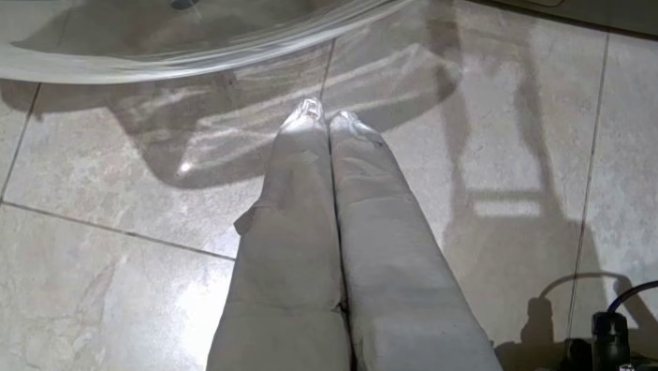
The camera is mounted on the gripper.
Question: How far is the point at 558,274 from me, looking through this camera? Use cm. Digits only.
Answer: 73.3

Question: What's the distance from my viewpoint to the point at 145,248? Use cm. Digits only.
Answer: 69.0

Question: Find the depth of the point at 486,74. Use cm. Digits only.
Answer: 77.2

Question: What's the distance from my viewpoint to the point at 544,319? Use cm. Digits only.
Answer: 72.1

Question: Is the camera more than 150cm away from the point at 652,191? Yes or no?
Answer: No.

Question: Taking 150cm as the threshold, is the point at 554,88 beyond it from the camera? Yes or no?
Answer: No.

Question: Tell me the distance from the viewpoint to the point at 44,353. Use cm. Digits only.
Answer: 65.8

